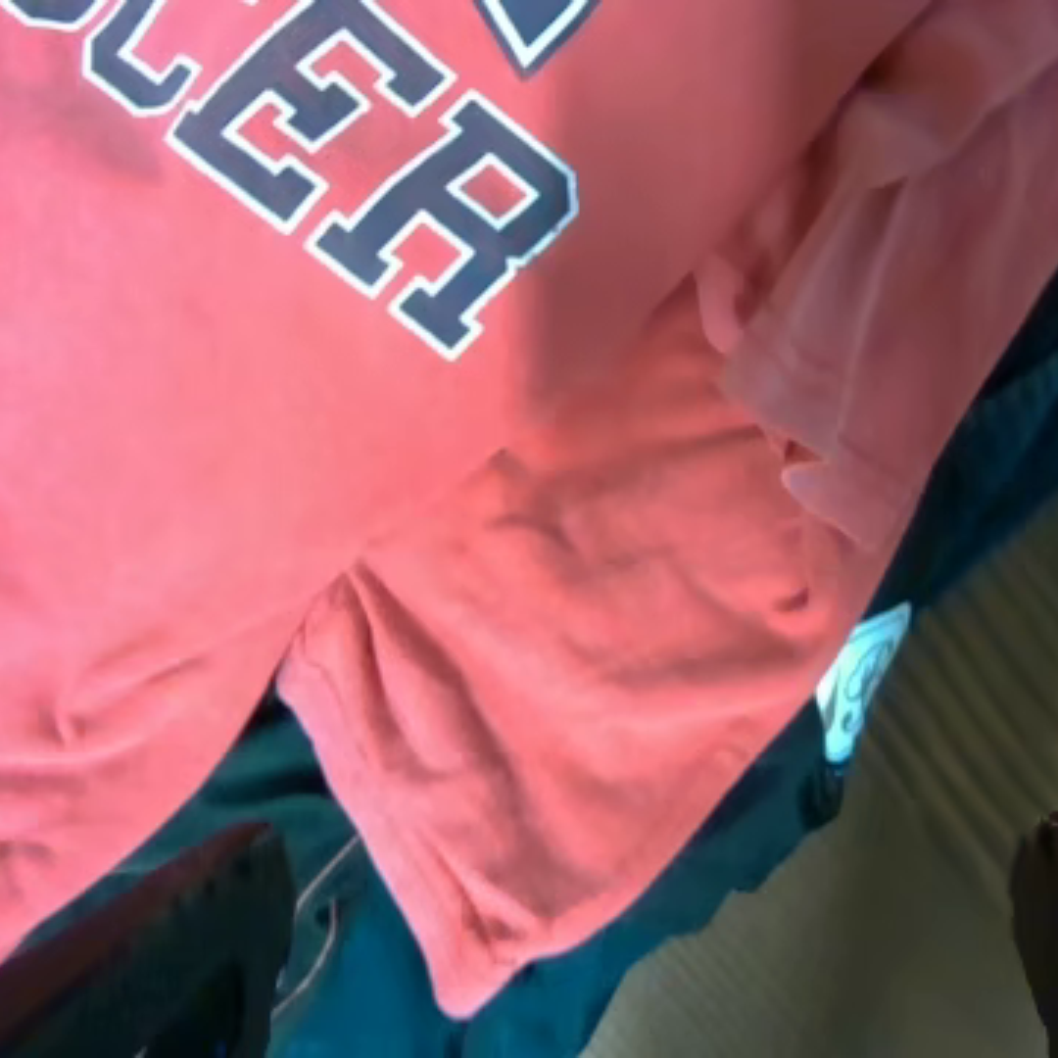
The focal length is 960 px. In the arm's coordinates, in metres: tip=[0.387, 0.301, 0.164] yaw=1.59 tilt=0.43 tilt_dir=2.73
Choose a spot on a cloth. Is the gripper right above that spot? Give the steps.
Cloth: at (562, 650)
Spot straight below the gripper: (550, 642)
Gap right in the image ≈ 0.003 m
Gap up in the image ≈ -0.002 m
Image right, in the arm's axes = (cos(yaw), sin(yaw)) = (cos(1.59), sin(1.59)) = (-0.019, 1.000)
Image up, in the arm's axes = (-sin(yaw), cos(yaw)) = (-1.000, -0.019)
Move = gap right * image right + gap up * image up = 0.003 * (-0.019, 1.000) + (-0.002) * (-1.000, -0.019) = (0.002, 0.003) m
New position = tip + move = (0.387, 0.301) + (0.002, 0.003) = (0.389, 0.304) m
Length of the move = sqrt(0.002^2 + 0.003^2) = 0.004 m
Lined up (within 0.02 m)? 0.004 < 0.02, so yes
